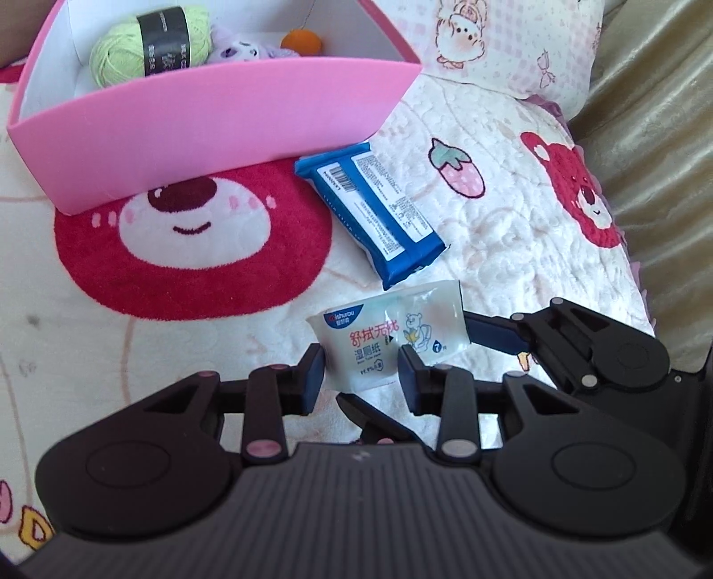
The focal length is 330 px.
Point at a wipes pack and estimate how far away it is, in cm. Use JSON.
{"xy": [365, 197], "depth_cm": 25.7}
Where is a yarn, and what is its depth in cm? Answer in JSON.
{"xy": [117, 55], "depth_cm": 16.7}
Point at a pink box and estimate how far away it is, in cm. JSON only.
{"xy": [92, 147], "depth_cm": 13.8}
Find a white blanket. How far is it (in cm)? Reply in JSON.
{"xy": [122, 352], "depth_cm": 16.4}
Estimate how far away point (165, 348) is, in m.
0.177
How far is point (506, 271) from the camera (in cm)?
30.6
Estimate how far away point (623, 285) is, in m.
0.404
